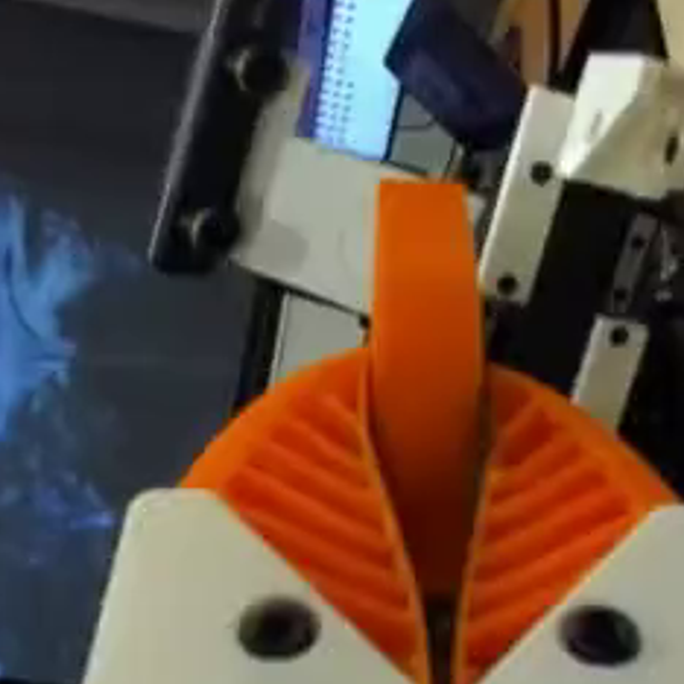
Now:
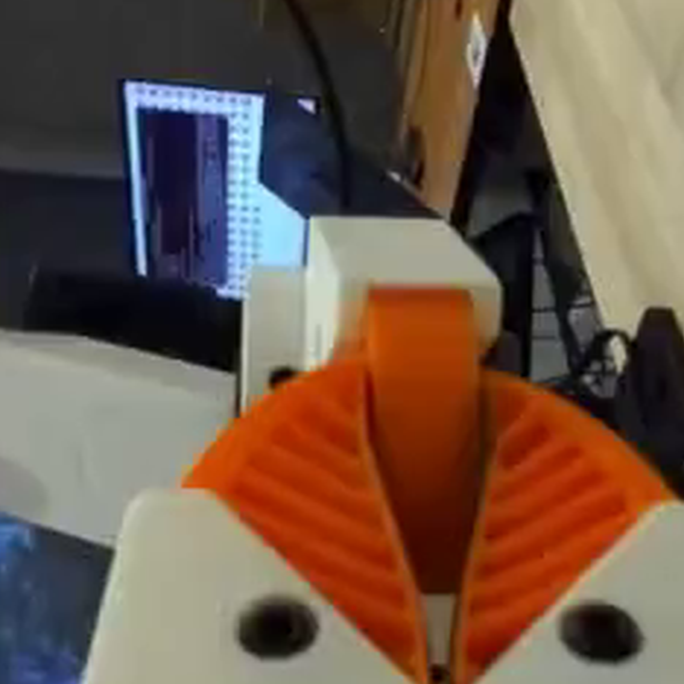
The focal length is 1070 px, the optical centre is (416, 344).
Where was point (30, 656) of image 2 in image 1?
[55, 488]
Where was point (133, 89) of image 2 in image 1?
out of view
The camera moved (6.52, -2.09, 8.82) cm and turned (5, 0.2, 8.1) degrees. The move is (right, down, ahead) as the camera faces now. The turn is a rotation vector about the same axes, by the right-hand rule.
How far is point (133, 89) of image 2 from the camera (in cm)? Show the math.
Same point in image 1: out of view, so can't triangulate
Depth ≈ 189.6 cm
